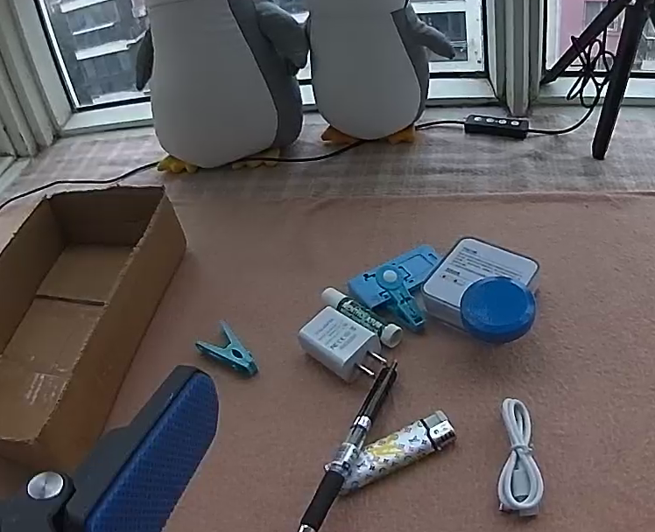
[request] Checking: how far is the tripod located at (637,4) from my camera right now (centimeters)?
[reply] about 41.4 centimeters
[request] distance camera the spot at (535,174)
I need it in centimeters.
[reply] about 49.0 centimeters
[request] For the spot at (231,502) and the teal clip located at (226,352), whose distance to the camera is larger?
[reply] the teal clip located at (226,352)
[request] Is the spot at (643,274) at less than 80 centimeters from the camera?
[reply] yes
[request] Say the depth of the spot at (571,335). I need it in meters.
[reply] about 0.351 meters
